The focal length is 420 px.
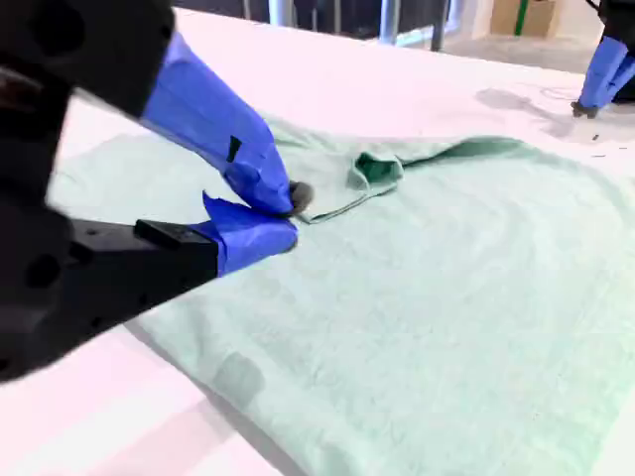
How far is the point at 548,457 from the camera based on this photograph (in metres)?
0.100

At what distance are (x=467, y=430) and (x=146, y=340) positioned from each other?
90mm

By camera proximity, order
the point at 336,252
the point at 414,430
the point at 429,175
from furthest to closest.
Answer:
1. the point at 429,175
2. the point at 336,252
3. the point at 414,430

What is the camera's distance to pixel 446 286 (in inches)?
5.69

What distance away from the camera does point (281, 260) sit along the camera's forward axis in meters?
0.152

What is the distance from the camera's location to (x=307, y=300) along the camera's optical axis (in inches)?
5.32

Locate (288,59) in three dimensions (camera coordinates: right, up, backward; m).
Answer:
(-0.047, 0.170, -0.391)

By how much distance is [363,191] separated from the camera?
0.610 feet

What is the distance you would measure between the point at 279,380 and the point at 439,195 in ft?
0.382

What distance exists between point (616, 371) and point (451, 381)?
46mm

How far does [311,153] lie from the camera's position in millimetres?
208

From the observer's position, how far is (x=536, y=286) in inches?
5.73

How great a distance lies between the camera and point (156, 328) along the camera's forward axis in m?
0.128

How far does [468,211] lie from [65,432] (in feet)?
0.508

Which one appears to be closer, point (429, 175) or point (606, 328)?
point (606, 328)

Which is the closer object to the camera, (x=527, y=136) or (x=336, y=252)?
(x=336, y=252)

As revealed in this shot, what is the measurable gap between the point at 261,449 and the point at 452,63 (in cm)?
37.4

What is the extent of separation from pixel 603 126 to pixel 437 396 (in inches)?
9.37

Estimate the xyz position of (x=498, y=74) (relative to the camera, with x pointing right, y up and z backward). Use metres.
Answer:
(0.129, 0.139, -0.353)

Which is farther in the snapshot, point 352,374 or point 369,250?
point 369,250

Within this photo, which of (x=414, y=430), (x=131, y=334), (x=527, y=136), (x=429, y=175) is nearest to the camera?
(x=414, y=430)

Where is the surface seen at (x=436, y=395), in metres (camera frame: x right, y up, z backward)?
(0.025, -0.047, -0.111)

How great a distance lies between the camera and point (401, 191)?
0.192 meters
